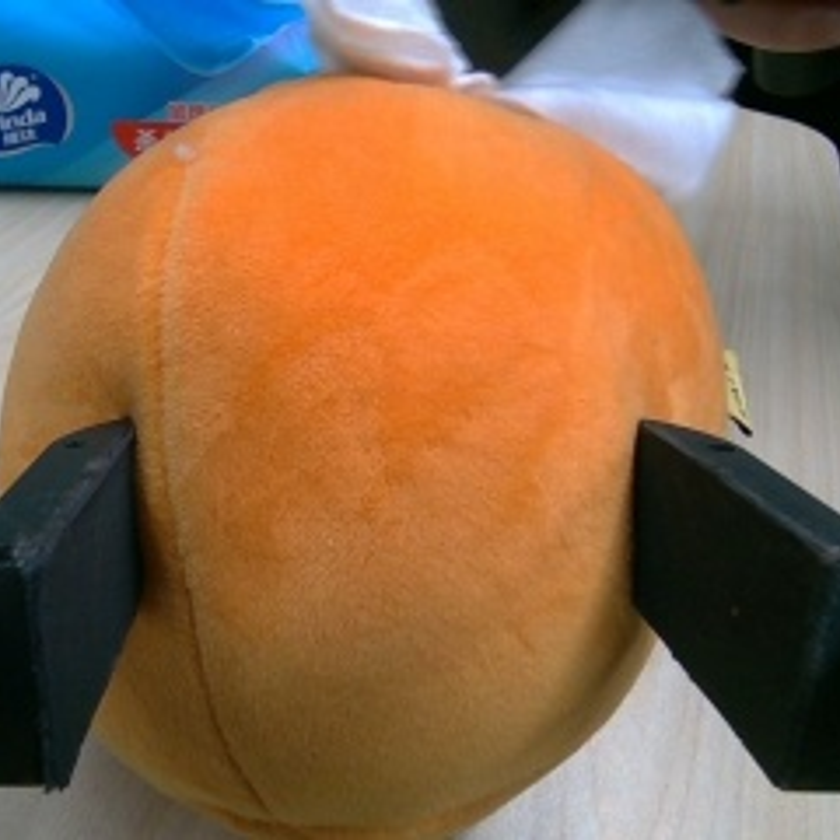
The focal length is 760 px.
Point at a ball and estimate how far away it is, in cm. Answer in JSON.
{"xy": [365, 435], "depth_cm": 7.8}
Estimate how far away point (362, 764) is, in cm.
7.7
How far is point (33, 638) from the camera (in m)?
0.06
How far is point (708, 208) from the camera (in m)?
0.32
